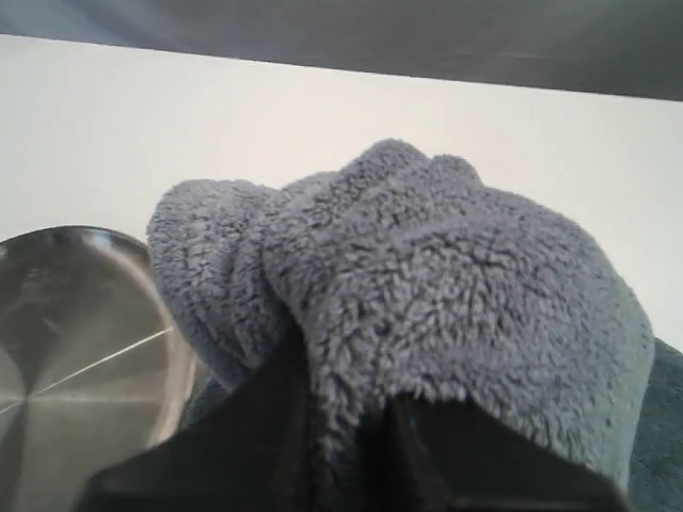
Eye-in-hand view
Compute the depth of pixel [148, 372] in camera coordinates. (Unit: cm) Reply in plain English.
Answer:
Roughly 36.8cm.
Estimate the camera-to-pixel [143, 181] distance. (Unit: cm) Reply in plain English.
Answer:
It's about 45.8cm away.
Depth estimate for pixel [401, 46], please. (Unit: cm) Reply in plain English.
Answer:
Depth: 101.0cm.
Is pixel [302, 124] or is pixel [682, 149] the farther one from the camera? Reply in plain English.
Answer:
I'd go with pixel [302, 124].
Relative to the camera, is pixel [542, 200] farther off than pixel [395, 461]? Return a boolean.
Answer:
true
